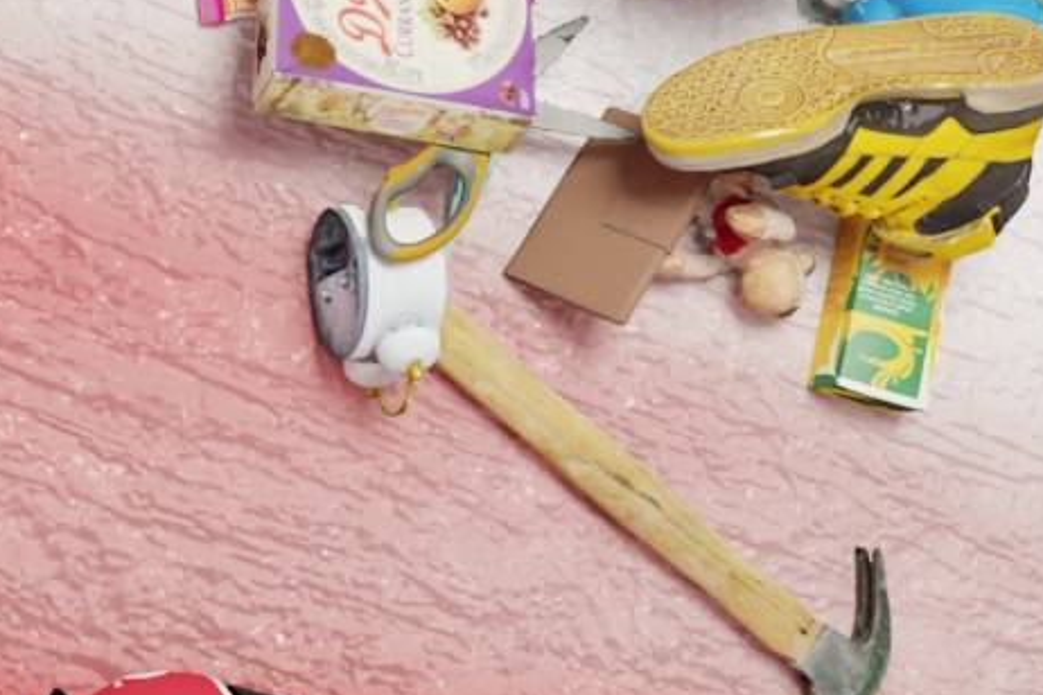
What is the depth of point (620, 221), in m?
1.157
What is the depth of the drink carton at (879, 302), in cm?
121.6
